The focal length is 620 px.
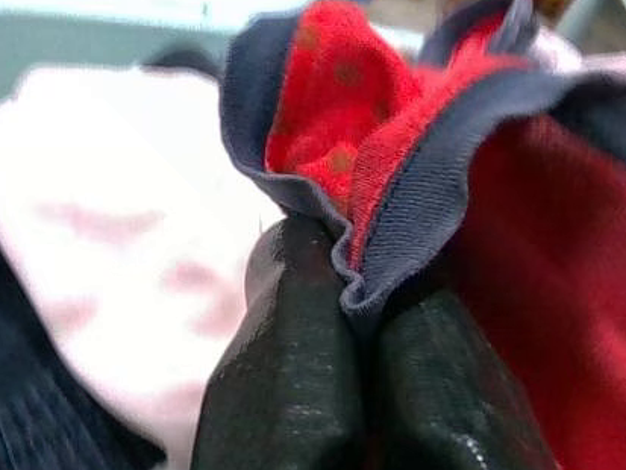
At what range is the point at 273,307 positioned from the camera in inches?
2.62

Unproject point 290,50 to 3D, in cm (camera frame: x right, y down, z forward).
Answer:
(-0.3, -2.7, 8.9)

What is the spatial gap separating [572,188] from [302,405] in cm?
5.3

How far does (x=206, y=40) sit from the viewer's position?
0.805 ft

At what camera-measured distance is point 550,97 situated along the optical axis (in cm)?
6.9

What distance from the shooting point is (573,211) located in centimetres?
8.7

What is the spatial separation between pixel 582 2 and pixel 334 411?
3.863 ft

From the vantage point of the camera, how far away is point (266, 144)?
3.69 inches

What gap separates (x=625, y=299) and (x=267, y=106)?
0.059m

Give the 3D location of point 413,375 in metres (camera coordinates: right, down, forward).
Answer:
(0.010, 0.013, 0.060)

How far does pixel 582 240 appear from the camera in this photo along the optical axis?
8.8 centimetres

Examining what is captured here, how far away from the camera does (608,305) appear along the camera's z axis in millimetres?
89

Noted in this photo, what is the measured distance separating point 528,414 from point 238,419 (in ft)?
0.091

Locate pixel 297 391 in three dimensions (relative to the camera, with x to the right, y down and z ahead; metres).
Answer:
(-0.001, 0.014, 0.057)

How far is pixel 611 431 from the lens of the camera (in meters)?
0.084

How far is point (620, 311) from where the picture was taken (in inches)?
3.52
